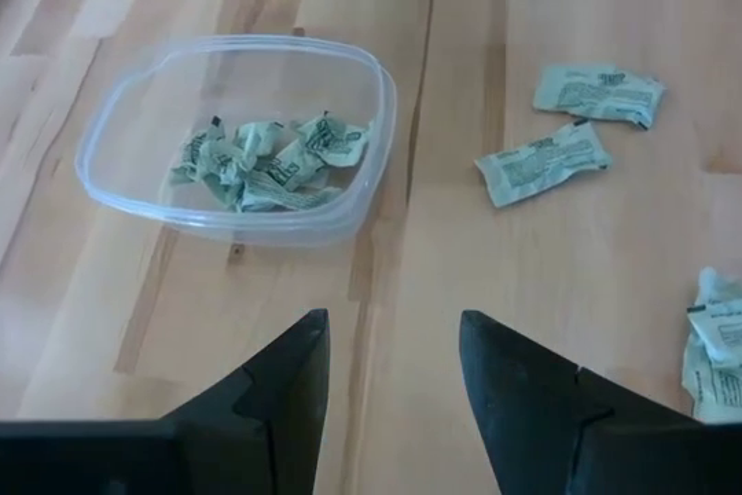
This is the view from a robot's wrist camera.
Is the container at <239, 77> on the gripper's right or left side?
left
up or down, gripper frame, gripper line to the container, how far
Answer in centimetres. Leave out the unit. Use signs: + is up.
6.3
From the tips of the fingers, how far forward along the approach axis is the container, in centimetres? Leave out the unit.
19.4
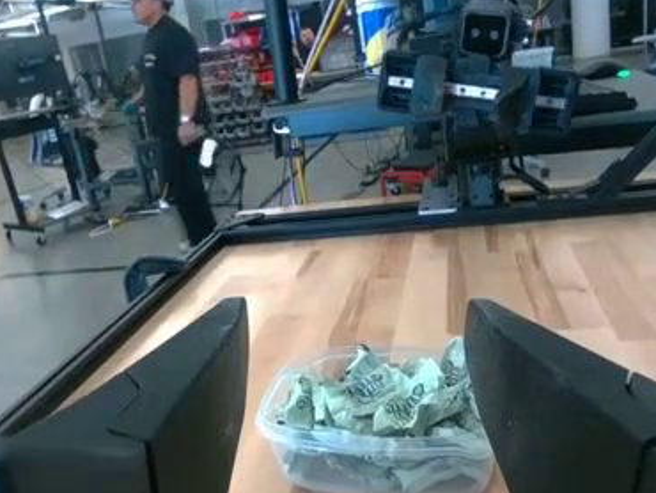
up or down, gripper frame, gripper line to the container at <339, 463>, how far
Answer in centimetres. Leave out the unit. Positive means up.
-16.4
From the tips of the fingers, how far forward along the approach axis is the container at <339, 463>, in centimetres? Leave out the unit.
14.1
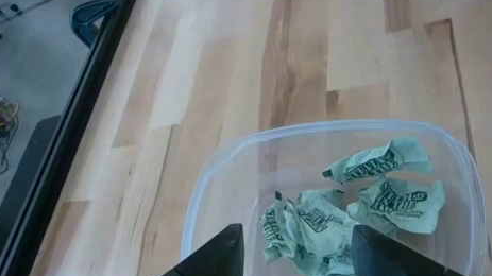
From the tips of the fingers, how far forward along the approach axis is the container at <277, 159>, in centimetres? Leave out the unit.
13.8
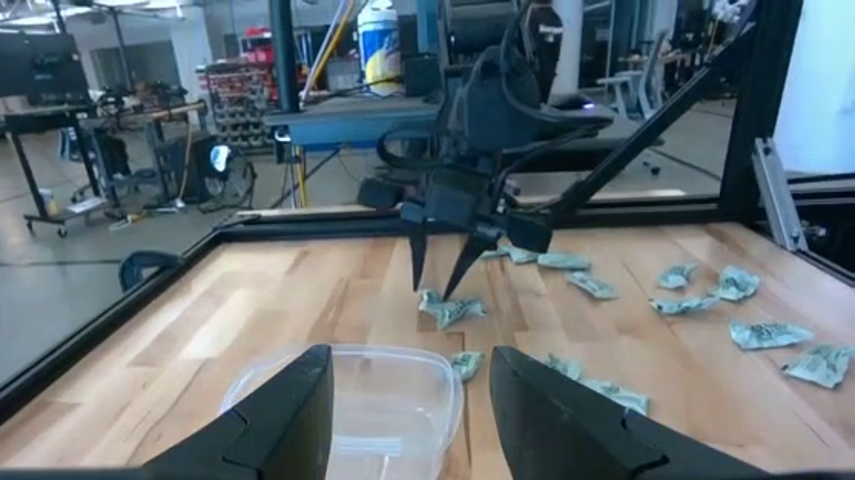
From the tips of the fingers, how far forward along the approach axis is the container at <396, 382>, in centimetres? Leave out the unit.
20.8
